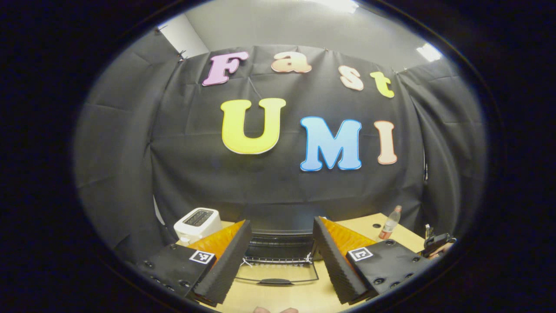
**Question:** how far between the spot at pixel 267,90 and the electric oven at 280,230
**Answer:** about 764 mm

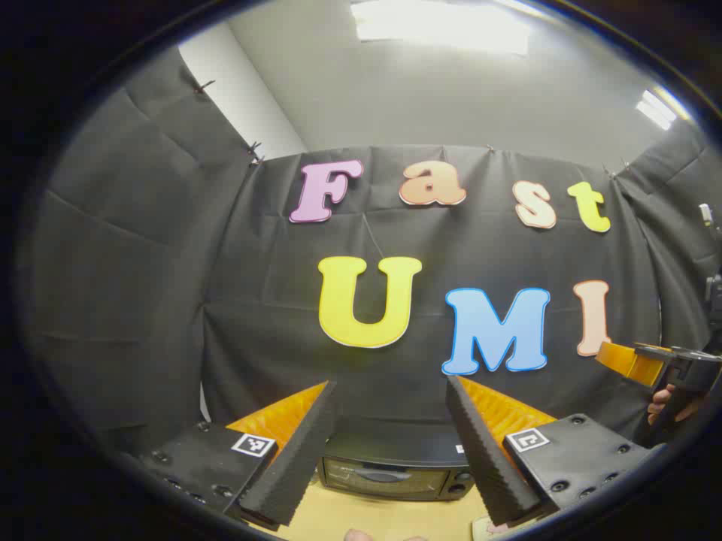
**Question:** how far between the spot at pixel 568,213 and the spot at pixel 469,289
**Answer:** about 614 mm

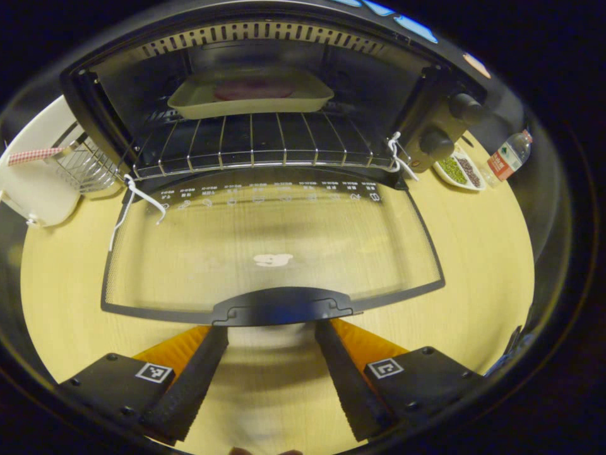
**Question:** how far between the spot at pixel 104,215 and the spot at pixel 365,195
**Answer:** about 320 mm

